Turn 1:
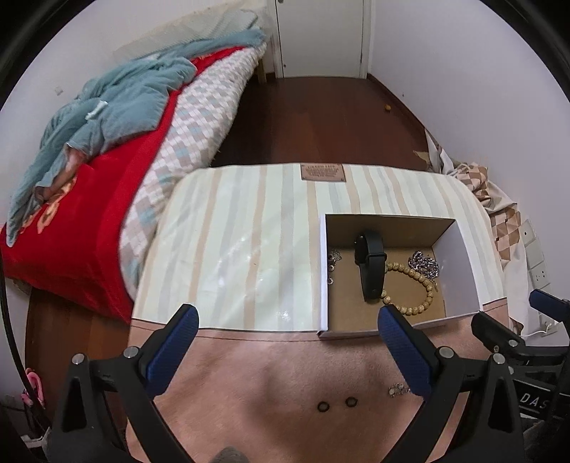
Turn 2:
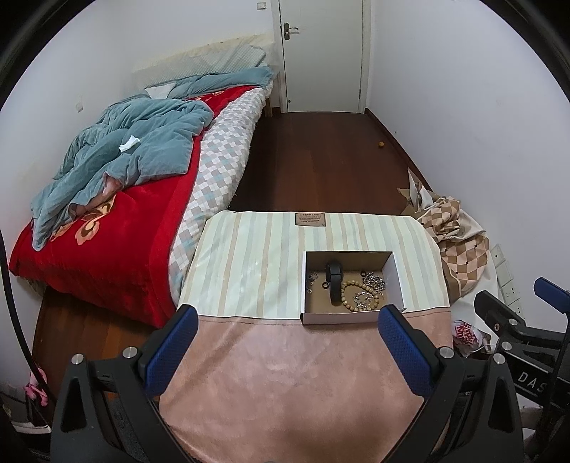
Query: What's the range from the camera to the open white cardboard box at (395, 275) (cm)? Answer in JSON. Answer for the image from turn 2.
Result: {"answer_cm": 37.0}
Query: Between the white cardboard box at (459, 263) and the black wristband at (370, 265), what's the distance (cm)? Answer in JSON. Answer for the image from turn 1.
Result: {"answer_cm": 12.2}
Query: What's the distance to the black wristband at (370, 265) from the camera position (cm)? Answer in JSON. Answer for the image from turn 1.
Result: {"answer_cm": 21.9}
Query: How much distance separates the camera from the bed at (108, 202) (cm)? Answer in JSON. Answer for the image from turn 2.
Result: {"answer_cm": 59.9}
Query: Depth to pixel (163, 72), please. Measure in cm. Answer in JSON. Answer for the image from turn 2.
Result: {"answer_cm": 145.5}
